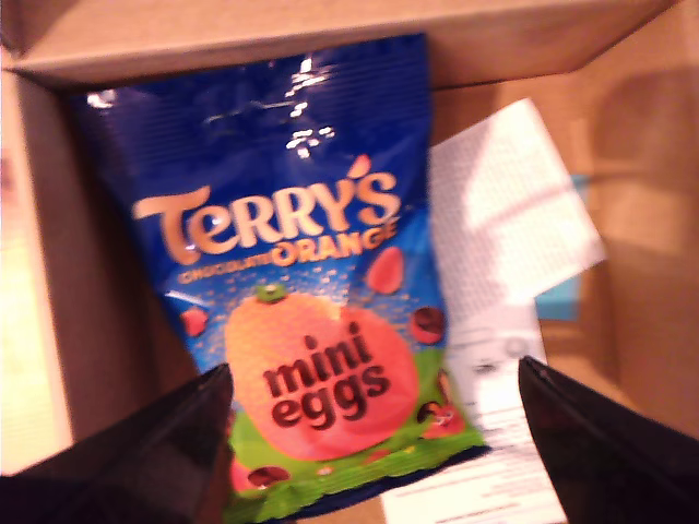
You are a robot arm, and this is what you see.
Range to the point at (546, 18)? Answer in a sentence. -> It's 15.8 cm away.
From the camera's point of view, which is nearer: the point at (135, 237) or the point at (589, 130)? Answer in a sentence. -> The point at (135, 237) is closer.
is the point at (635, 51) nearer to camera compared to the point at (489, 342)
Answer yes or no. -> Yes.
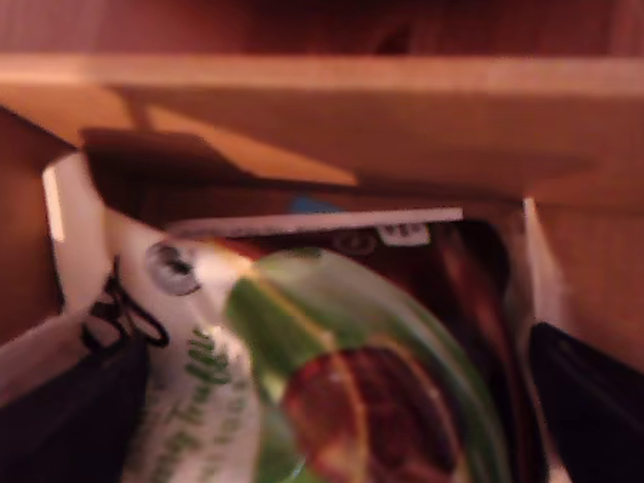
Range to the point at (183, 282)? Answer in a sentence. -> It's 11.6 cm away.
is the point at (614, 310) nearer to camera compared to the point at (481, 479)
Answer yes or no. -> No.
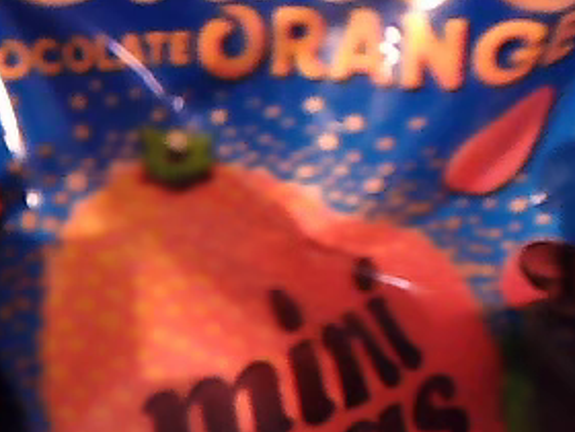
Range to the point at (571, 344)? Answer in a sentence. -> It's 11.9 cm away.
